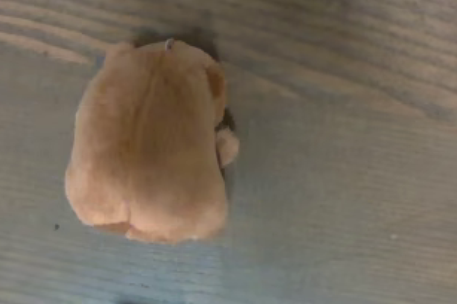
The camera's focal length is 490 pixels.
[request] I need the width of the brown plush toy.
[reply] 9.2 cm
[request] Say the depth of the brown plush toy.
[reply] 22.8 cm
